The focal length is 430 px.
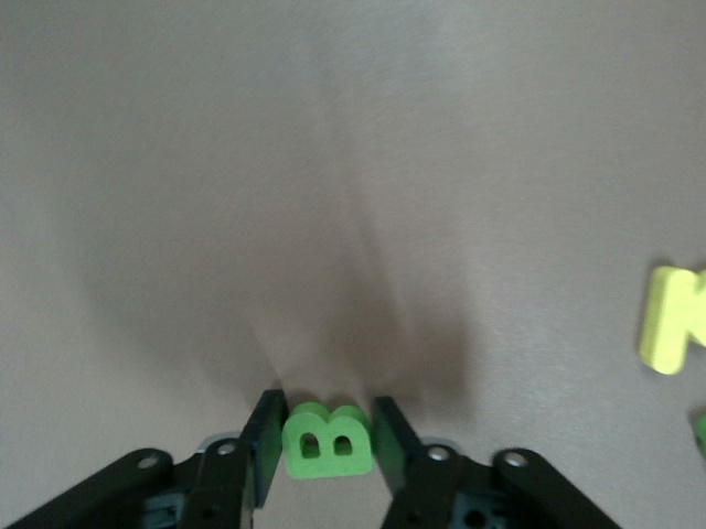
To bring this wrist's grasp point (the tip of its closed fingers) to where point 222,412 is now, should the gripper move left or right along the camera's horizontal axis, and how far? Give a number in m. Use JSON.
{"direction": "left", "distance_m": 0.040}

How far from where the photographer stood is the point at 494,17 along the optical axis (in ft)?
0.434

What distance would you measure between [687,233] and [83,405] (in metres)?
0.223

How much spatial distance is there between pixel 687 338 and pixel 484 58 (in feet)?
0.356

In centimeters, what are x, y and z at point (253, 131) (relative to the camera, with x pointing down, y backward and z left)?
(-4.7, -14.5, 3.5)

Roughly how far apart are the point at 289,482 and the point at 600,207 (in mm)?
146

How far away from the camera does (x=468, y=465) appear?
111 millimetres

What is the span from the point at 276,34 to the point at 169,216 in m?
0.072

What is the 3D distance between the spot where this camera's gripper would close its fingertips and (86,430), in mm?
95

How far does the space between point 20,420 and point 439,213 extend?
0.181m

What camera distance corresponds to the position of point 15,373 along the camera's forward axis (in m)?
0.166

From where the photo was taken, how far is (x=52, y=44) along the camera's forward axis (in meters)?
0.148

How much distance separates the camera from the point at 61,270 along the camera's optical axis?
0.158 meters

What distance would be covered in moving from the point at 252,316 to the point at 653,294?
5.27 inches

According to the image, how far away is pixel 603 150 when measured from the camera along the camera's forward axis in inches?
5.27

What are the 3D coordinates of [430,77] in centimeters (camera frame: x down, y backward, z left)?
(-6.1, -13.6, -2.4)

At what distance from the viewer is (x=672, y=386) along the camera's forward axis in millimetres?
141

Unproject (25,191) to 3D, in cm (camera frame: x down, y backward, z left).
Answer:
(-2.9, -15.6, 12.2)

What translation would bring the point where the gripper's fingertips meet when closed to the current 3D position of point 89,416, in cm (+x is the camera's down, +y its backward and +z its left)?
(-0.5, -0.1, 9.3)

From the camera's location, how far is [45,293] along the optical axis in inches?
6.31

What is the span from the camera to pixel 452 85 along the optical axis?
136mm
